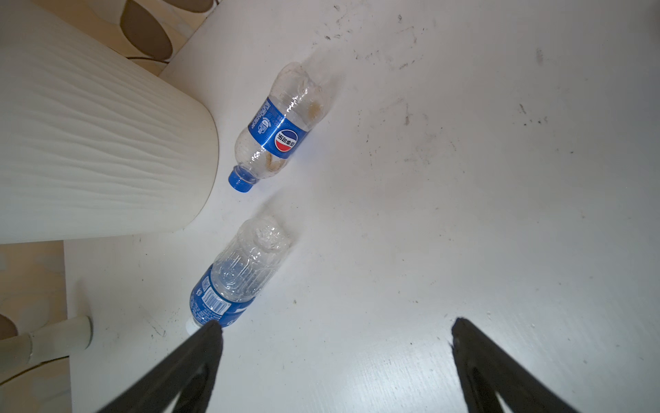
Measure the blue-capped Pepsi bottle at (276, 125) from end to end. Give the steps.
True span ≈ 15.3 cm
Opposite edges: (230, 183), (313, 80)
Span in the image = √((313 - 230)² + (183 - 80)²) = 132 px
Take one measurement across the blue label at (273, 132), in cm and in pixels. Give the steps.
True span ≈ 4.0 cm
Opposite edges: (261, 146), (286, 118)
Span in the image = √((286 - 261)² + (146 - 118)²) = 38 px
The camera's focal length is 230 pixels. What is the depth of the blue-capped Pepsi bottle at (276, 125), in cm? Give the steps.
Distance = focal length × true span / span in the image = 230 × 15.3 / 132 = 26.7 cm
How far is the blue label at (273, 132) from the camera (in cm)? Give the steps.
Distance = focal length × true span / span in the image = 230 × 4.0 / 38 = 24.2 cm
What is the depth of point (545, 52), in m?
0.20
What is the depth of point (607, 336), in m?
0.17
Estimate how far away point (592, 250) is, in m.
0.17
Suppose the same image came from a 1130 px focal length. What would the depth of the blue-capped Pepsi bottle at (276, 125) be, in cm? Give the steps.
Distance = focal length × true span / span in the image = 1130 × 15.3 / 132 = 131.0 cm
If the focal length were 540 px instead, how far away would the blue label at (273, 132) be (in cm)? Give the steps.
Distance = focal length × true span / span in the image = 540 × 4.0 / 38 = 56.8 cm
